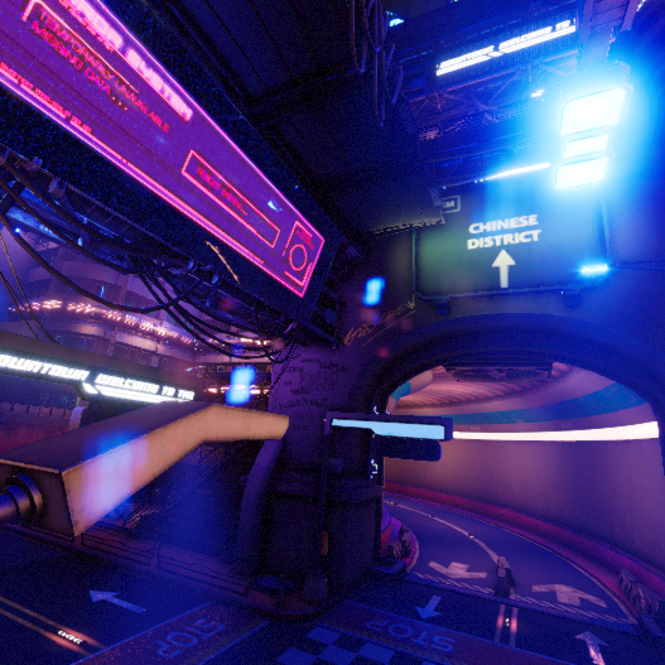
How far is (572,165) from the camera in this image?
222 cm

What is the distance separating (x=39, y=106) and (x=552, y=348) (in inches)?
791

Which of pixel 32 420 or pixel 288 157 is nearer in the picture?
pixel 288 157

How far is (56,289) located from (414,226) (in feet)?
99.7

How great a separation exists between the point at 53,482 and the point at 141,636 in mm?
14906

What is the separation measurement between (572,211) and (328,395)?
43.9ft

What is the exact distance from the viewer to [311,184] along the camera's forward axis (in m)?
15.3

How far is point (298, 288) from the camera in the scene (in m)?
16.1

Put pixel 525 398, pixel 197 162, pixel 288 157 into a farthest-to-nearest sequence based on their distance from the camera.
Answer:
pixel 525 398 > pixel 288 157 > pixel 197 162

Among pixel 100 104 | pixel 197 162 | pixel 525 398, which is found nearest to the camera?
pixel 100 104

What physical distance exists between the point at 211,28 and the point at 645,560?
3075 centimetres

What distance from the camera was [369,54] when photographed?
10393mm

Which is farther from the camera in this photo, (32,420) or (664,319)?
(32,420)

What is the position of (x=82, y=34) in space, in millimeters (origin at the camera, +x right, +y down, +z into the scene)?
(-4901, -5832, 7703)

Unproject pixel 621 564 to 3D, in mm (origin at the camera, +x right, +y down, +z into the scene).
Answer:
(16529, 13319, 23888)

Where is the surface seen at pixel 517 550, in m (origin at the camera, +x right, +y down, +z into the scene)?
(12.77, 15.09, 28.49)

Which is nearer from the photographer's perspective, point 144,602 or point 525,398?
point 144,602

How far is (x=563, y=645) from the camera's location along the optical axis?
571 inches

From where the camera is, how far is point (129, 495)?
4.43 feet

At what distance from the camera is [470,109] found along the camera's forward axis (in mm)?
41244

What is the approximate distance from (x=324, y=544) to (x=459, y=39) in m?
44.8

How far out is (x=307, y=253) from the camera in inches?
629

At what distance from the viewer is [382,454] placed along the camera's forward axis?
1620 cm
